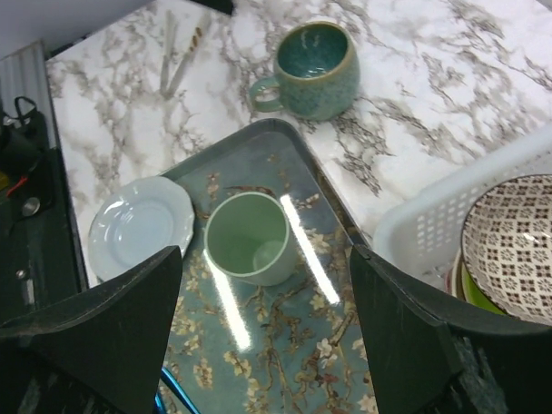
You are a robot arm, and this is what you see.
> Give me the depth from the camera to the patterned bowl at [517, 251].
0.291 m
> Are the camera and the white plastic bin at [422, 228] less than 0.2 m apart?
Nope
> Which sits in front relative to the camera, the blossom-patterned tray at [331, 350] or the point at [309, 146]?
The blossom-patterned tray at [331, 350]
